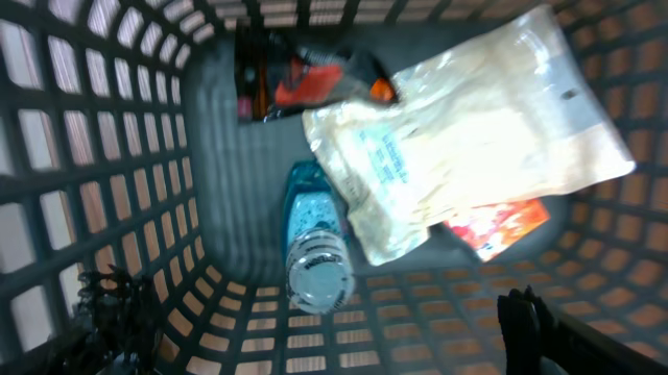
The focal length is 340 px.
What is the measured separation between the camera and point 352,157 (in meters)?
0.294

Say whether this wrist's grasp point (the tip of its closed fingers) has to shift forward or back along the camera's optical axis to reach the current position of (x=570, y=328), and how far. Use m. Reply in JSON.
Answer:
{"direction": "back", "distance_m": 0.026}

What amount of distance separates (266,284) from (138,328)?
0.242m

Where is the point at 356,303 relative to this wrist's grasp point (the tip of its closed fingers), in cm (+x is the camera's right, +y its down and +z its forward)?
(1.9, 6.5, 19.3)

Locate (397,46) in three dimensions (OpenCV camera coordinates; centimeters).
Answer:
(5.6, -12.7, 30.2)

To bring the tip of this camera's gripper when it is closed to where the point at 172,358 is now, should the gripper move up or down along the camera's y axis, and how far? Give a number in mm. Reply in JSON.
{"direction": "down", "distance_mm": 76}

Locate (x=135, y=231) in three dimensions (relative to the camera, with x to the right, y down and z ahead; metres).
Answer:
(-0.121, 0.027, 0.204)

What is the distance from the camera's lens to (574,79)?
278 mm

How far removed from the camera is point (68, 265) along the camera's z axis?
0.503 ft

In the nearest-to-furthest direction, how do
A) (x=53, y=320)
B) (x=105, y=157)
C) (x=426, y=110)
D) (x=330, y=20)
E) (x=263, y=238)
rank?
(x=53, y=320) < (x=105, y=157) < (x=330, y=20) < (x=426, y=110) < (x=263, y=238)

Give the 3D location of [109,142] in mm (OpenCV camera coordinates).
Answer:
(-126, -26, 187)

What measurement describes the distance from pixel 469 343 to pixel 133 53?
0.970 feet

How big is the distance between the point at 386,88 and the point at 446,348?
0.202m

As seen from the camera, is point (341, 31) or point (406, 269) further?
point (406, 269)

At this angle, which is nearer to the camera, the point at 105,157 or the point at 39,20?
the point at 39,20

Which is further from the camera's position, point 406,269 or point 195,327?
point 406,269

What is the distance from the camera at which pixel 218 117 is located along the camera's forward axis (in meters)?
0.300

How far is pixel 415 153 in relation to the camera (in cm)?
28.2

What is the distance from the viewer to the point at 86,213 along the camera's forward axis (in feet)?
0.545

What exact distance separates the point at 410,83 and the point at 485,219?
0.138m

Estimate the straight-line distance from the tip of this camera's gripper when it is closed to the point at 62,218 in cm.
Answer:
13.7

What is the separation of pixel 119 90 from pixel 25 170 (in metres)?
0.079

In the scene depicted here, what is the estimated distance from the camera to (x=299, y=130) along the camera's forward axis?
12.20 inches

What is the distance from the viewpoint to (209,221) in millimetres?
310

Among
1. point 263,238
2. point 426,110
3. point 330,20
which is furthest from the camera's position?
point 263,238

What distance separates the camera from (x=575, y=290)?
11.08 inches

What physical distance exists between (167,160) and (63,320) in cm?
12.7
